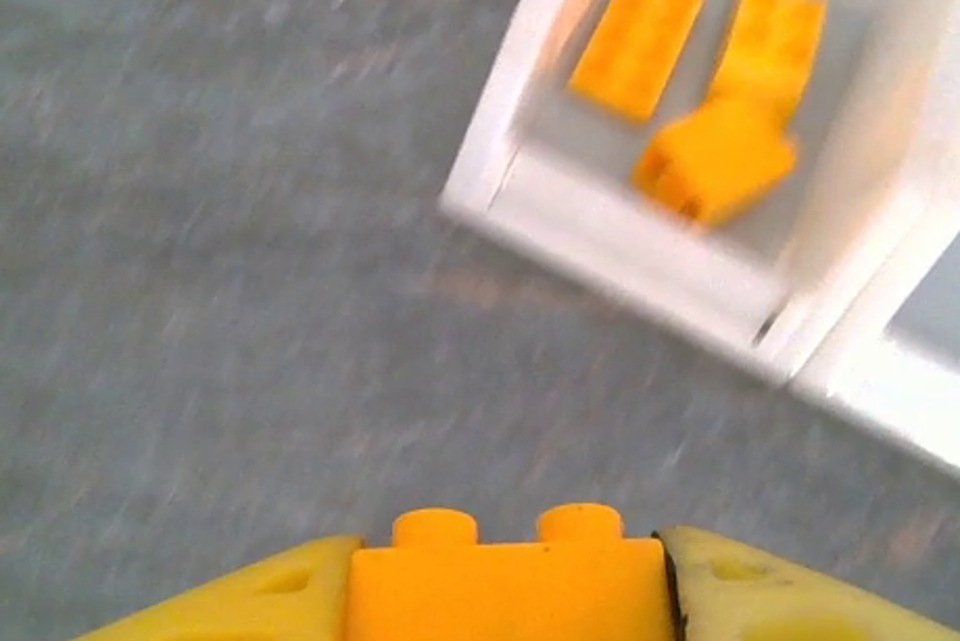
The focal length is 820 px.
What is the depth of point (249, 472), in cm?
24.4
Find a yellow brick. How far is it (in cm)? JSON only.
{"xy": [625, 67], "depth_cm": 29.6}
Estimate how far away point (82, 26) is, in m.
0.285
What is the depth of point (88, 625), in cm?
22.5
